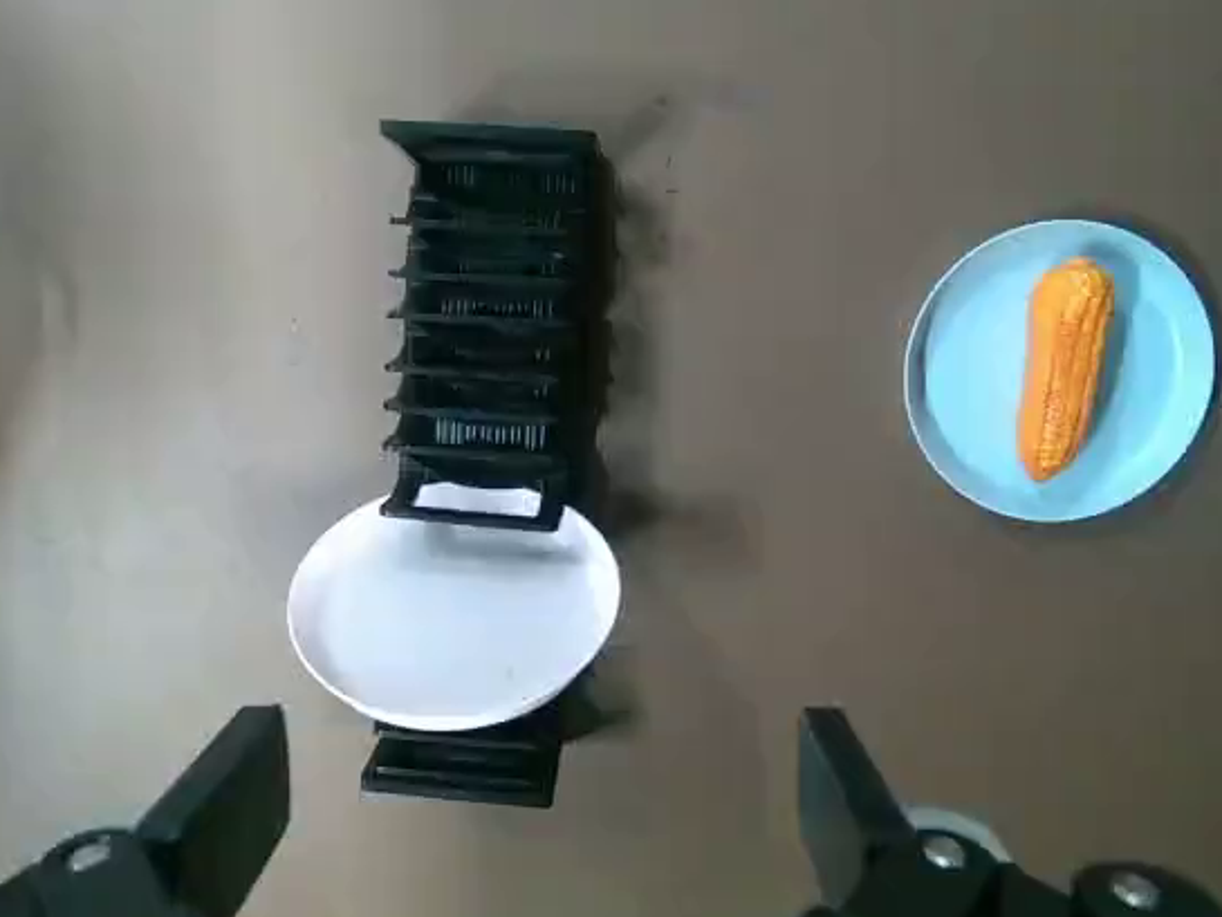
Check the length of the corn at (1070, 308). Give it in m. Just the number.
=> 0.127
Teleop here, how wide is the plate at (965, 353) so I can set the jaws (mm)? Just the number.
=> 184
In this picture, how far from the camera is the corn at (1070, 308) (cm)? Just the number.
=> 49.6
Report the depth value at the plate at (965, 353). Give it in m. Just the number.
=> 0.543
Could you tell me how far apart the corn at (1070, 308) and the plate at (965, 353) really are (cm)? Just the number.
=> 6.7
